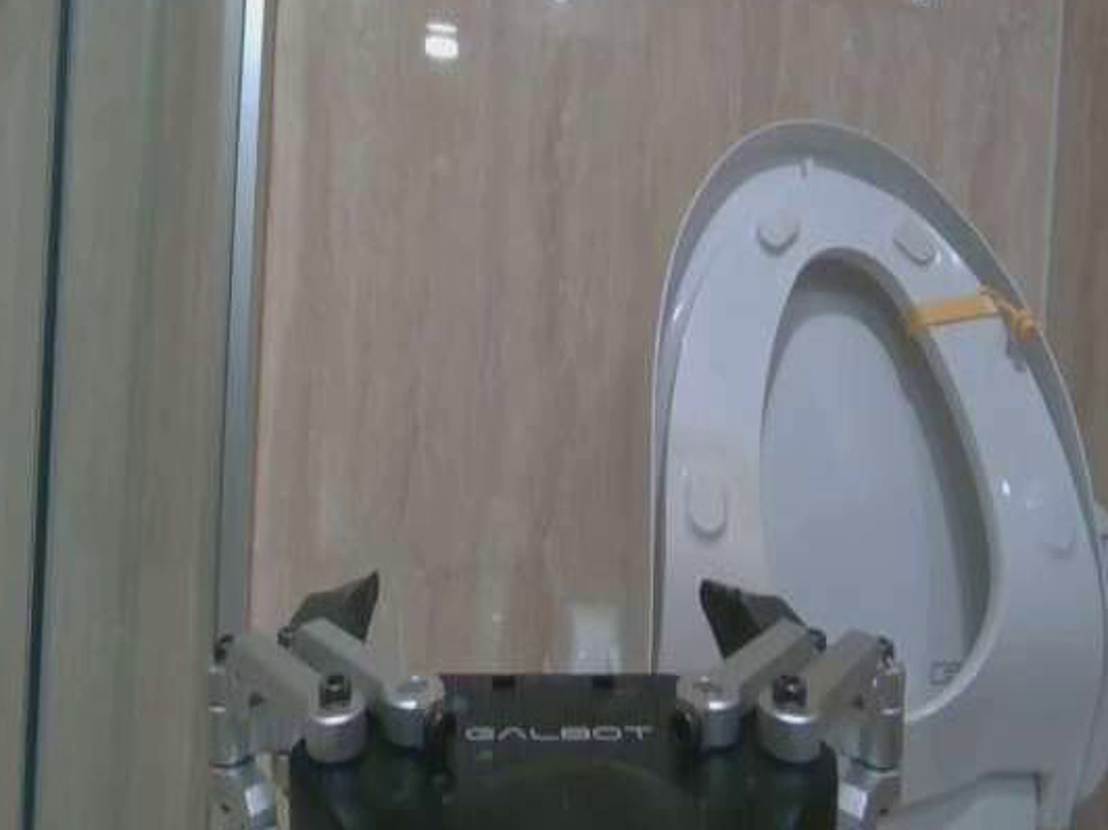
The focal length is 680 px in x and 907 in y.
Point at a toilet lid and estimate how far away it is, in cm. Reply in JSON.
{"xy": [877, 470], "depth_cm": 61.8}
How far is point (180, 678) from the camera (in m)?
0.69
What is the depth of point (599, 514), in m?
0.83
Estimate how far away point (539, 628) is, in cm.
81.5
